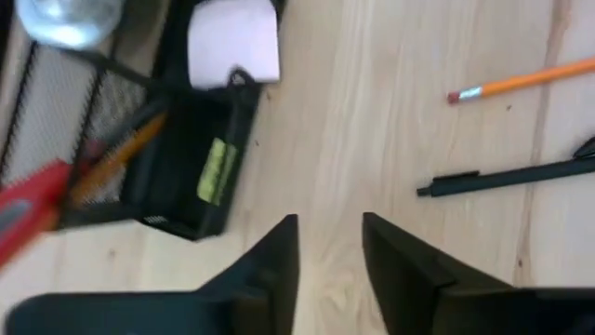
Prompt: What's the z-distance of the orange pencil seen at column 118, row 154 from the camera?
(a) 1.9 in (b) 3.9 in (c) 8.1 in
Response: (c) 8.1 in

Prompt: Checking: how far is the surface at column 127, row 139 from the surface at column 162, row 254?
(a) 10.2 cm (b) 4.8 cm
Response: (a) 10.2 cm

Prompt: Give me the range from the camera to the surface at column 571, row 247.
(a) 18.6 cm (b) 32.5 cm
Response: (a) 18.6 cm

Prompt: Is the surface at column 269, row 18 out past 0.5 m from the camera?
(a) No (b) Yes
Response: (a) No

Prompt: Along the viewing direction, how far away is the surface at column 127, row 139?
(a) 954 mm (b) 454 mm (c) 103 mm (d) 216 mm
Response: (d) 216 mm

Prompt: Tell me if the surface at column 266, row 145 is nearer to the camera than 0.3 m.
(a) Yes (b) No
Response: (a) Yes

